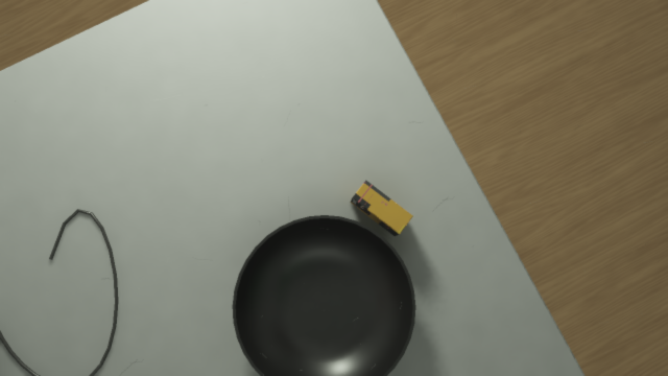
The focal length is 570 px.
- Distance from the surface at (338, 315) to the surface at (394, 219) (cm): 11.6 cm
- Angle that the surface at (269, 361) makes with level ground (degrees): 51 deg
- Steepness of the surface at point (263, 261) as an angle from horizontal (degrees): 49 deg
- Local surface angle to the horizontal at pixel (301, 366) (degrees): 37 deg
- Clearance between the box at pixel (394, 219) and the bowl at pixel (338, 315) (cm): 1.1 cm
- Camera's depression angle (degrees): 82 deg
